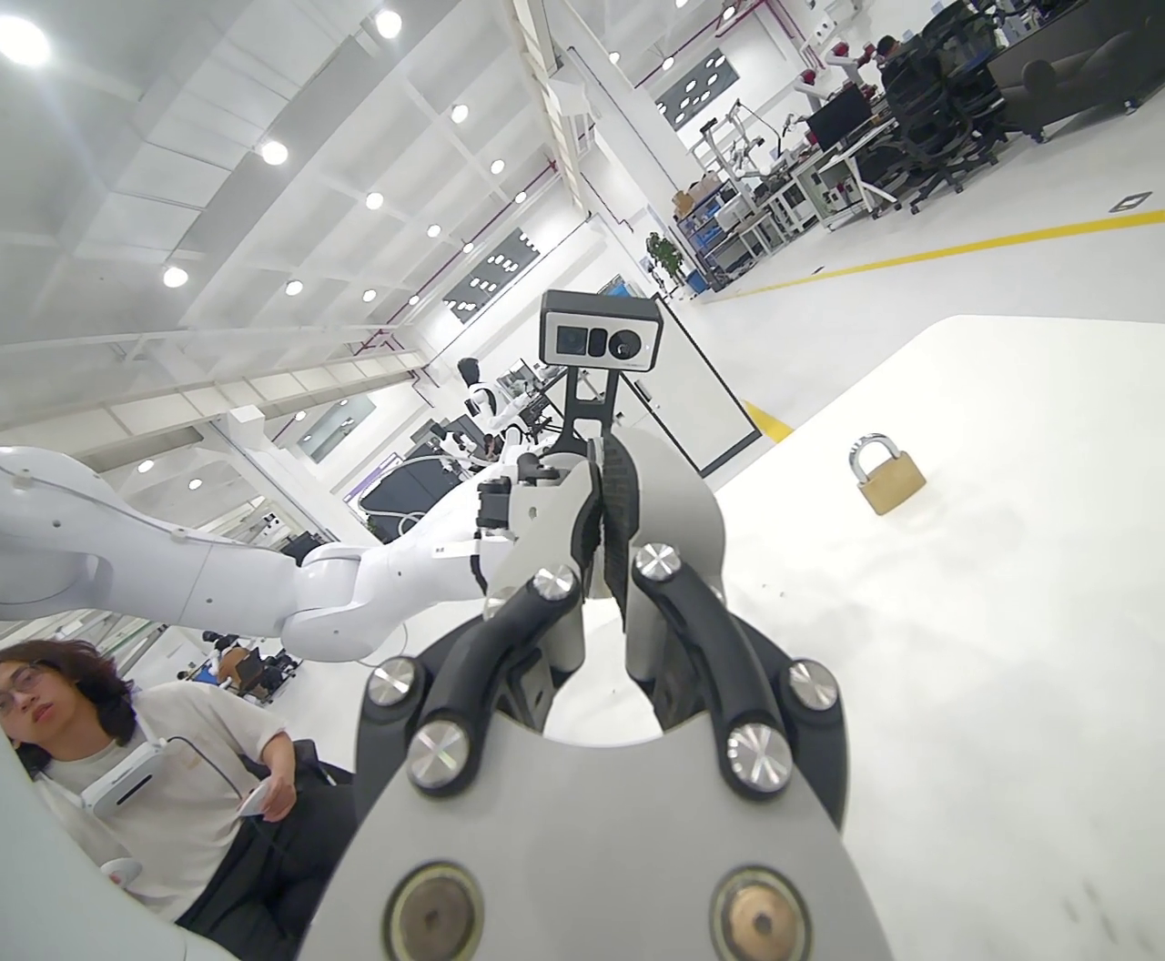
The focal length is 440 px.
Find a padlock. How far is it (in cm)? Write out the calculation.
Pixel: (892, 481)
Edges: (858, 486), (906, 453)
Size in pixels = √((906 - 858)² + (486 - 453)²) = 58 px
True size ≈ 4.3 cm
Distance from the camera = focal length · true size / size in pixels = 440 · 4.3 / 58 = 32.6 cm
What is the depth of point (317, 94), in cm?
286.5
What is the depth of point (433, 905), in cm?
4.5
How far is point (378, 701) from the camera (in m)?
0.069
